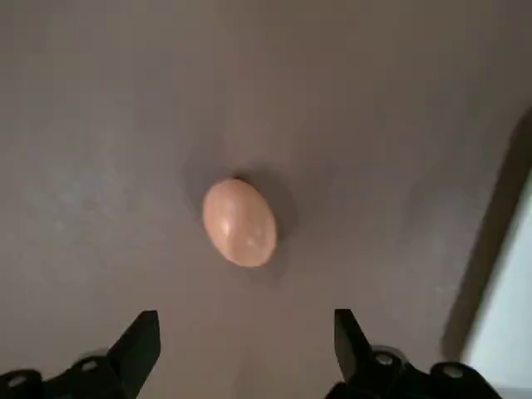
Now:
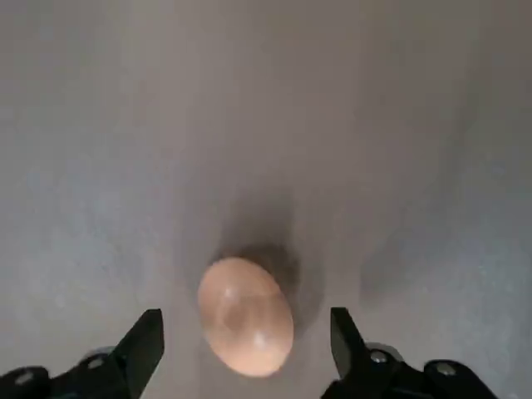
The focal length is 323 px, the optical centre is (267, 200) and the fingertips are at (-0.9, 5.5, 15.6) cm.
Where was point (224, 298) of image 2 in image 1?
[224, 214]
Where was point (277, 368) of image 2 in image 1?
[264, 261]
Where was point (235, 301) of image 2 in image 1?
[233, 215]
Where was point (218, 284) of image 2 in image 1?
[219, 203]
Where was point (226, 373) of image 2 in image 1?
[224, 266]
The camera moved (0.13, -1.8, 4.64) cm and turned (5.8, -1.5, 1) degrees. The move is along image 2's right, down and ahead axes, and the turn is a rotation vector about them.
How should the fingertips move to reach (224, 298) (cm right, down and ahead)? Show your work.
Match in image 1: (224, 214)
Lens distortion: small
With the camera's turn undone = (224, 214) rotated by (-5.8, 1.5, -1) degrees = (233, 248)
Parallax in y = 248 − 298 = -50 px
Pixels from centre = 248 − 200 = 48 px
Depth = (focal length × move down − pixels from centre × move ahead) / parallax = (323 × (-1.8) − 48 × 4.64) / (-50) = (-581.4 − 222.72) / (-50) = -804.12 / (-50) = 16.1 cm
Right of the camera = (x − centre x) × depth / focal length = (224 − 267) × 16.1 / 323 = -2.1 cm
Down from the camera = (y − centre y) × depth / focal length = (298 − 200) × 16.1 / 323 = 4.9 cm
From the fingertips = (right, down, depth) − fingertips = (-2.1, 4.9, 16.1) − (-0.9, 5.5, 15.6) = (-1.2, -0.6, 0.5) cm
Would closing now pinch that exact spot? maybe
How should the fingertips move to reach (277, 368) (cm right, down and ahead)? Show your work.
Match in image 1: (264, 261)
Lens distortion: small
With the camera's turn undone = (264, 261) rotated by (-5.8, 1.5, -1) degrees = (274, 296)
Parallax in y = 296 − 368 = -72 px
Pixels from centre = 296 − 200 = 96 px
Depth = (focal length × move down − pixels from centre × move ahead) / parallax = (323 × (-1.8) − 96 × 4.64) / (-72) = (-581.4 − 445.44) / (-72) = -1026.84 / (-72) = 14.3 cm
Right of the camera = (x − centre x) × depth / focal length = (277 − 267) × 14.3 / 323 = 0.4 cm
Down from the camera = (y − centre y) × depth / focal length = (368 − 200) × 14.3 / 323 = 7.4 cm
From the fingertips = (right, down, depth) − fingertips = (0.4, 7.4, 14.3) − (-0.9, 5.5, 15.6) = (1.3, 1.9, -1.3) cm
Would closing now pinch that exact spot? no
